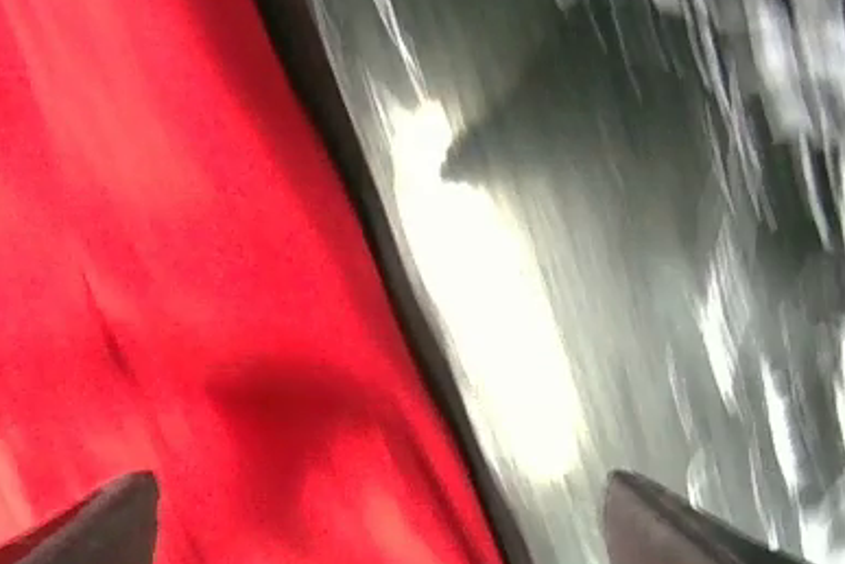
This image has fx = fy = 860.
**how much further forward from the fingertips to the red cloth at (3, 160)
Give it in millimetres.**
Depth-wise, along the approach, the red cloth at (3, 160) lies in front of the fingers by 109 millimetres.

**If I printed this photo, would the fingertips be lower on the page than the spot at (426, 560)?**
No.

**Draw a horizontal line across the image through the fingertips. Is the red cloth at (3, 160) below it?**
No.

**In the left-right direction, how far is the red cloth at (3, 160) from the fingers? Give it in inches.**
The horizontal offset in the image from the tool tip to the red cloth at (3, 160) is 3.9 inches to the left.

